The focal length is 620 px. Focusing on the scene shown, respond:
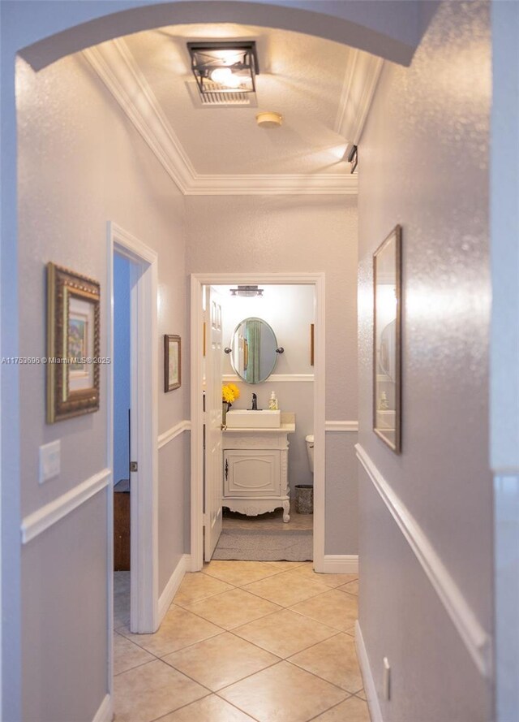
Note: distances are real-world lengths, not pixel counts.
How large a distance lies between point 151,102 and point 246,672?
271 cm

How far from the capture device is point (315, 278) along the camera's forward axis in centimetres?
429

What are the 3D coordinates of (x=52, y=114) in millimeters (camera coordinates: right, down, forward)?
(-647, -770, 1947)

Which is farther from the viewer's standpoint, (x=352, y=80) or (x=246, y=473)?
(x=246, y=473)

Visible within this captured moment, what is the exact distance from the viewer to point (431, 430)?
1496mm

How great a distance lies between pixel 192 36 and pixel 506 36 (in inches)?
62.4

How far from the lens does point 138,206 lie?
3.07 m

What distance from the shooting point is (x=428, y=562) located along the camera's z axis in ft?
4.85

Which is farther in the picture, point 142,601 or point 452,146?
point 142,601

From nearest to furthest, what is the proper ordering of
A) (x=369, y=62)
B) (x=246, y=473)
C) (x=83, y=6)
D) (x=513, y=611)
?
(x=513, y=611) < (x=83, y=6) < (x=369, y=62) < (x=246, y=473)

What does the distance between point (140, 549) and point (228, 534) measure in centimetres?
193

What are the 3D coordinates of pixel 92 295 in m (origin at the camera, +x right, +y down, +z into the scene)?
(-0.61, -0.24, 2.28)

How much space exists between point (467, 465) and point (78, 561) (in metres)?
1.49

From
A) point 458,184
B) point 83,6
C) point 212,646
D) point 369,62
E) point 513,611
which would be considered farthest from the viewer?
point 212,646

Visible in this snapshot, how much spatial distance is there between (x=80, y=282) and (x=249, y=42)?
112cm

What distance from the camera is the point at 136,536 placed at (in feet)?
10.8

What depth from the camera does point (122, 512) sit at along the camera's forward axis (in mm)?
4285

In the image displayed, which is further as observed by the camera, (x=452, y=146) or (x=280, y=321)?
(x=280, y=321)

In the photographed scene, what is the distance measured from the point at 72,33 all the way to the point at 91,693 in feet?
7.25

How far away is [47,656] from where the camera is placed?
1.89 m

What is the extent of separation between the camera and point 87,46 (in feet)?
5.97

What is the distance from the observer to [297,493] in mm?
5852

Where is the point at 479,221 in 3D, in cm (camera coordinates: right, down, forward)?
(39, -25, 110)
